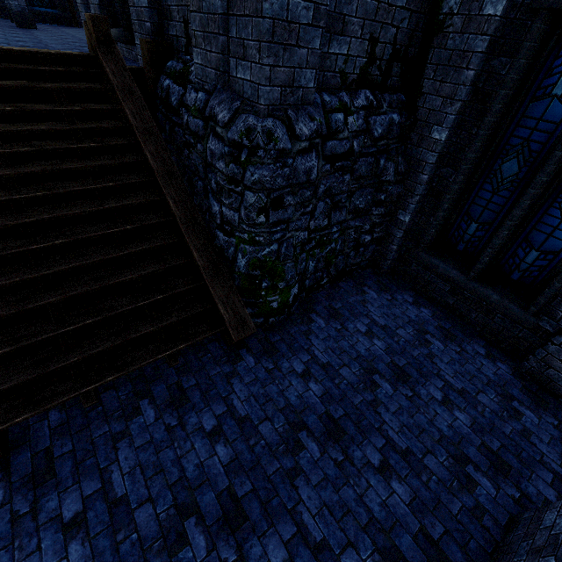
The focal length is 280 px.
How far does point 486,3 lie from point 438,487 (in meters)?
6.11

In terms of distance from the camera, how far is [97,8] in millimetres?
7254

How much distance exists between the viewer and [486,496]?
10.9 ft

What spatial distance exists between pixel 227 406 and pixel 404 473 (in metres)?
2.34

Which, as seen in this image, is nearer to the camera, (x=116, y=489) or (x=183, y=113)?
(x=116, y=489)

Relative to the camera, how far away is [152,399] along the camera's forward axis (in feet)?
12.3

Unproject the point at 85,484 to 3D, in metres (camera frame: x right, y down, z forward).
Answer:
(-2.09, 2.17, 3.01)

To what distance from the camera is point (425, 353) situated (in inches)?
190

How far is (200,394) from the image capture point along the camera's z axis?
387 centimetres

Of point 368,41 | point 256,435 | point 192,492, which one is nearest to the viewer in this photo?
point 192,492

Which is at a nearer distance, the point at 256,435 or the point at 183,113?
the point at 256,435

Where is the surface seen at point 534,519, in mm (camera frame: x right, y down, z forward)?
(2555, 2404, 2834)

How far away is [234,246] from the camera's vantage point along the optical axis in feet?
13.8

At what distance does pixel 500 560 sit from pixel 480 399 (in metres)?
1.99

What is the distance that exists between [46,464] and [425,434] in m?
4.59

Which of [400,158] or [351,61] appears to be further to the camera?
[400,158]

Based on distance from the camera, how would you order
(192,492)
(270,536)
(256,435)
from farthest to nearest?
(256,435) → (192,492) → (270,536)

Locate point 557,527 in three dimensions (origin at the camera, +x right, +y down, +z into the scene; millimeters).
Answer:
(2436, 2173, 2479)

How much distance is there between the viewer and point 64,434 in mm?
3338

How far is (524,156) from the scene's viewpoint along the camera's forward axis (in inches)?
169

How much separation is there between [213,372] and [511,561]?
3.70 metres

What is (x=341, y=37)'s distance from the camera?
12.0 ft

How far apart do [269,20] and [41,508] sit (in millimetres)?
5388
